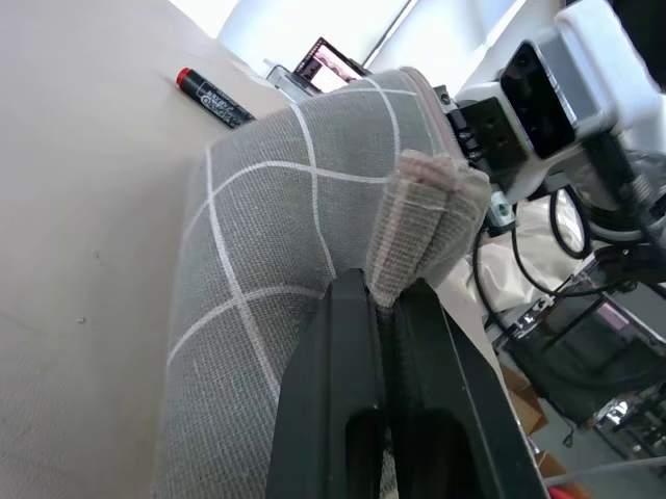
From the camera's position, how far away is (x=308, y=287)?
10.4cm

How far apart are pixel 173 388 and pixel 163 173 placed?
0.420ft

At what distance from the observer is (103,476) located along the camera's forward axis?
8.2 centimetres

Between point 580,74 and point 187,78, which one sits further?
point 187,78

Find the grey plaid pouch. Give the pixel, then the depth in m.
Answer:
(272, 238), 0.110 m

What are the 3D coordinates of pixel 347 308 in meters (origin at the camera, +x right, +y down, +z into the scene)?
(0.002, 0.010, 0.070)

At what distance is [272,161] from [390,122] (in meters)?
0.05

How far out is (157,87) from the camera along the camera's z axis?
289 millimetres

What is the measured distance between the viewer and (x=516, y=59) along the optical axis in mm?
172

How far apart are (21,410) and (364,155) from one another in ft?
0.38

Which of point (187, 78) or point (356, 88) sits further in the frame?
point (187, 78)

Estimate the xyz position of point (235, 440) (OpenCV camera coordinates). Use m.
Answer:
(-0.019, 0.037, 0.079)

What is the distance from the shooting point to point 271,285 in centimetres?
10.1

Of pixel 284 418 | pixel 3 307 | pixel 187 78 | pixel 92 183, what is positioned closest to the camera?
pixel 284 418

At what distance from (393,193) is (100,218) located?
4.57 inches

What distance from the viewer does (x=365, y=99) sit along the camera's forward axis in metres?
0.16

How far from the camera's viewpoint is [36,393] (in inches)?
3.52

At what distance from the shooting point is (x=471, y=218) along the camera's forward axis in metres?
0.07
